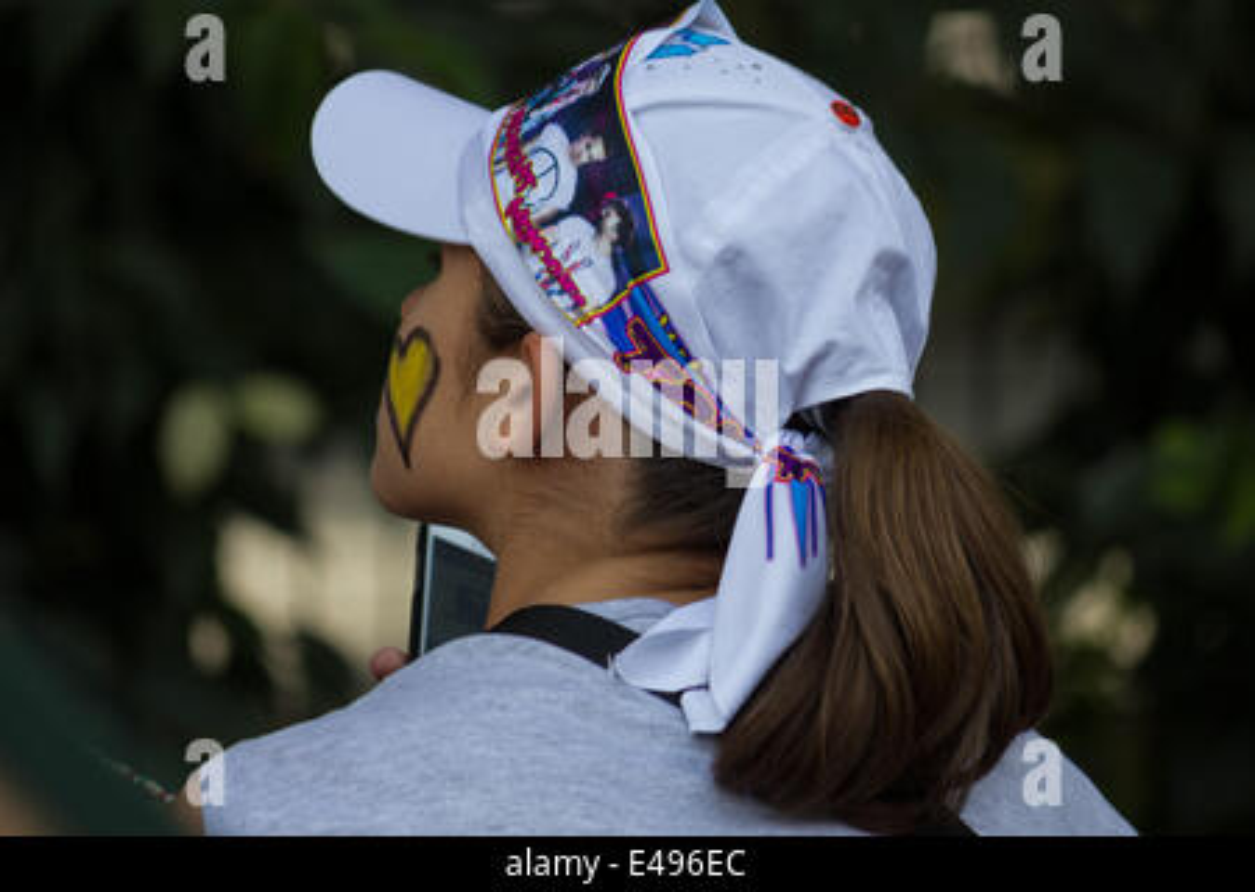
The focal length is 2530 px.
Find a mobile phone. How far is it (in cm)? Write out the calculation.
Pixel: (447, 586)
Opposite edges: (439, 645), (458, 531)
Size in the image = √((458 - 439)² + (645 - 531)²) = 116 px
Real size ≈ 5.2 cm
Depth = focal length · real size / size in the image = 2530 · 5.2 / 116 = 113.4 cm
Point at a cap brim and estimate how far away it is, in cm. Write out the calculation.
Pixel: (397, 151)
Opposite edges: (336, 87), (467, 243)
Size in the image = √((467 - 336)² + (243 - 87)²) = 204 px
Real size ≈ 9.0 cm
Depth = focal length · real size / size in the image = 2530 · 9.0 / 204 = 111.6 cm
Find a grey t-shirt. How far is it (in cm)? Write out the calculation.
Pixel: (556, 756)
Opposite edges: (230, 748), (1125, 823)
Size in the image = √((1125 - 230)² + (823 - 748)²) = 898 px
Real size ≈ 32.2 cm
Depth = focal length · real size / size in the image = 2530 · 32.2 / 898 = 90.7 cm
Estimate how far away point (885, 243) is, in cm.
97.4
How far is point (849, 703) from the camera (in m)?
0.910
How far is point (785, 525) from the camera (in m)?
0.947
